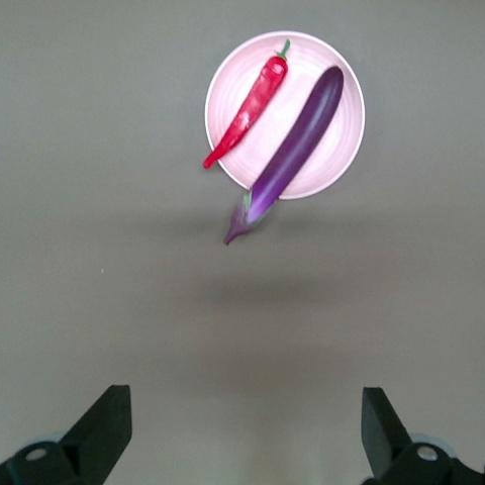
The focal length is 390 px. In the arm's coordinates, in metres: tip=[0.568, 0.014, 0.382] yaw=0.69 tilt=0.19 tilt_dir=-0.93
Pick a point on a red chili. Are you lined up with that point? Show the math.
Red chili: at (271, 78)
Spot straight below the gripper: (267, 214)
Gap right in the image ≈ 0.010 m
Gap up in the image ≈ 0.171 m
Image right, in the arm's axes = (cos(yaw), sin(yaw)) = (cos(0.69), sin(0.69)) = (0.771, 0.637)
Image up, in the arm's axes = (-sin(yaw), cos(yaw)) = (-0.637, 0.771)
Move = gap right × image right + gap up × image up = 0.010 × (0.771, 0.637) + 0.171 × (-0.637, 0.771) = (-0.101, 0.138) m
Target = tip + move = (0.568, 0.014) + (-0.101, 0.138) = (0.467, 0.152) m
Distance to move = √((-0.101)² + 0.138²) = 0.171 m
Lined up (within 0.02 m)? 0.171 ≥ 0.02, so no
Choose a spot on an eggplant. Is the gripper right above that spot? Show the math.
Eggplant: at (308, 128)
Spot straight below the gripper: (267, 214)
Gap right in the image ≈ 0.053 m
Gap up in the image ≈ 0.110 m
Image right, in the arm's axes = (cos(yaw), sin(yaw)) = (cos(0.69), sin(0.69)) = (0.771, 0.637)
Image up, in the arm's axes = (-sin(yaw), cos(yaw)) = (-0.637, 0.771)
Move = gap right × image right + gap up × image up = 0.053 × (0.771, 0.637) + 0.110 × (-0.637, 0.771) = (-0.029, 0.119) m
Target = tip + move = (0.568, 0.014) + (-0.029, 0.119) = (0.539, 0.133) m
Distance to move = √((-0.029)² + 0.119²) = 0.122 m
Lined up (within 0.02 m)? 0.122 ≥ 0.02, so no
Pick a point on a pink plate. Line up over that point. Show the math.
Pink plate: at (311, 55)
Spot straight below the gripper: (267, 214)
Gap right in the image ≈ 0.059 m
Gap up in the image ≈ 0.197 m
Image right, in the arm's axes = (cos(yaw), sin(yaw)) = (cos(0.69), sin(0.69)) = (0.771, 0.637)
Image up, in the arm's axes = (-sin(yaw), cos(yaw)) = (-0.637, 0.771)
Move = gap right × image right + gap up × image up = 0.059 × (0.771, 0.637) + 0.197 × (-0.637, 0.771) = (-0.080, 0.189) m
Target = tip + move = (0.568, 0.014) + (-0.080, 0.189) = (0.488, 0.203) m
Distance to move = √((-0.080)² + 0.189²) = 0.205 m
Lined up to begin with (within 0.02 m)? 0.205 ≥ 0.02, so no
